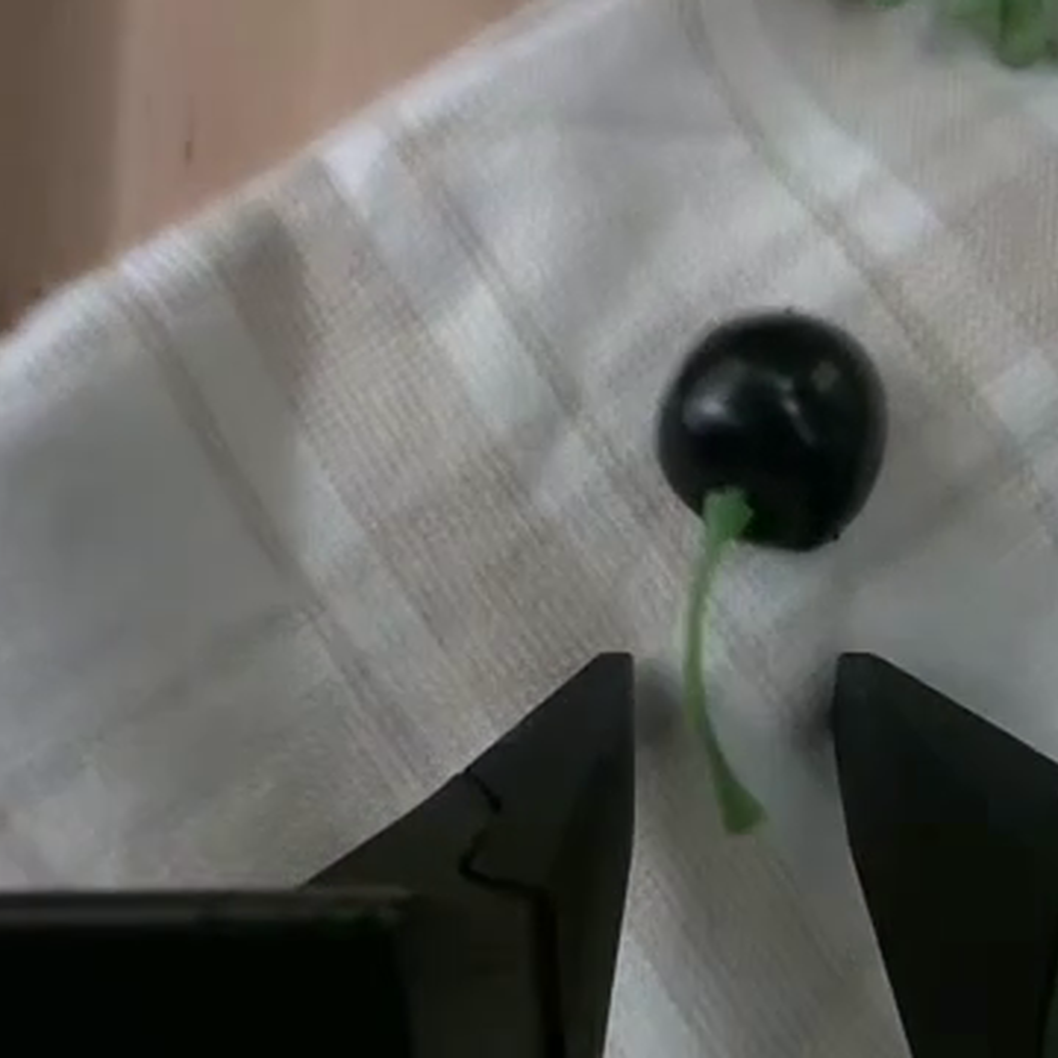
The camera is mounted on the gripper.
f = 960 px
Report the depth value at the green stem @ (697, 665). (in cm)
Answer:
10.6 centimetres
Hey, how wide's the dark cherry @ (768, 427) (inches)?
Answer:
0.9 inches
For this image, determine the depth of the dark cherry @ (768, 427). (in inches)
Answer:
3.7 inches
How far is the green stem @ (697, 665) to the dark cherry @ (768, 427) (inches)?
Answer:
1.1 inches
